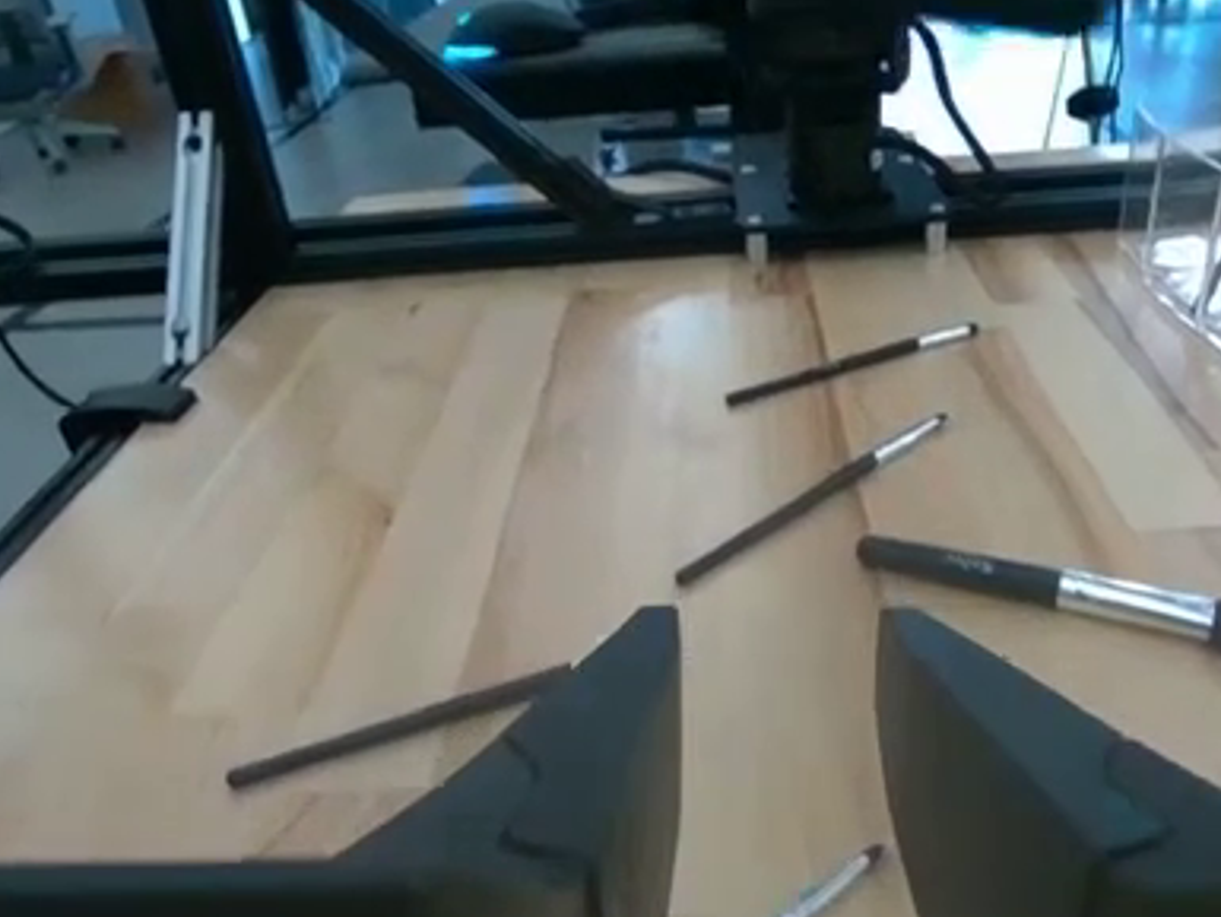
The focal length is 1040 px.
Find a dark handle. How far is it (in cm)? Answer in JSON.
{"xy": [968, 569], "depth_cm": 34.9}
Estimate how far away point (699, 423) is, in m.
0.459
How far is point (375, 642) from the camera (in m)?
0.350
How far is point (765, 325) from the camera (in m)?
0.543
